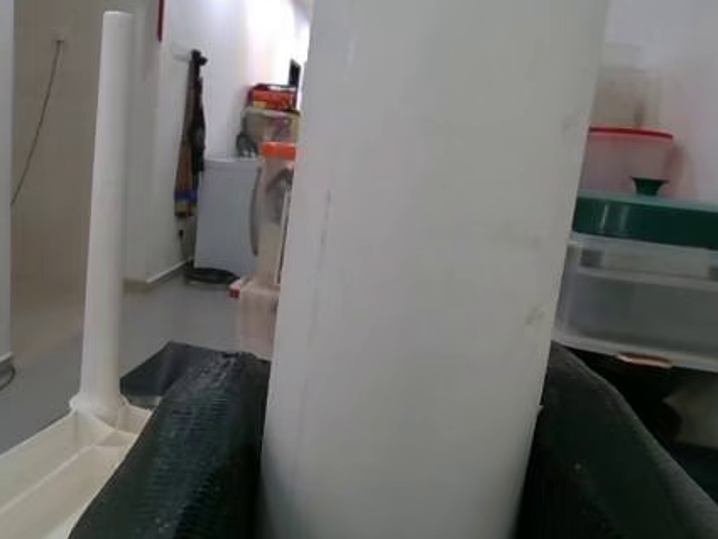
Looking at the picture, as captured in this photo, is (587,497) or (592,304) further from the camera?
(592,304)

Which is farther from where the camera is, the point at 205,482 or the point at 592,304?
the point at 592,304

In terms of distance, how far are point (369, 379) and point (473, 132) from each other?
25 mm

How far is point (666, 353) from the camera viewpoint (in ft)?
3.016

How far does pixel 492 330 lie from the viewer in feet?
0.216

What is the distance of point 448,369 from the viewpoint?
6.5 centimetres

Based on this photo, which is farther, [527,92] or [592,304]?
[592,304]

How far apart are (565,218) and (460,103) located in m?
0.016

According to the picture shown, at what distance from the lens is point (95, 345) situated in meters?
0.595

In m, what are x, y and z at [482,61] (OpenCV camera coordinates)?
(0.011, -0.019, 0.064)

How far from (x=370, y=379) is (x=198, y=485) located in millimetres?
19

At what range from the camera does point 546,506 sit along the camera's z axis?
7.1cm

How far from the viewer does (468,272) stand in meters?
0.065

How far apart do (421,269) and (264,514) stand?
0.031 metres

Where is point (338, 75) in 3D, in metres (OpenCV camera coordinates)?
(-0.002, -0.018, 0.067)

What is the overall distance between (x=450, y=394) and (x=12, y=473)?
53.0cm

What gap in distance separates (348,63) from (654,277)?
3.090ft

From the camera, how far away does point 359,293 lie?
0.214 feet

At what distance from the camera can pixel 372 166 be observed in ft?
0.212

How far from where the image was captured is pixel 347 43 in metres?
0.067

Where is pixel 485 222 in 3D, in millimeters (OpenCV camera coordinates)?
(12, -4, 65)
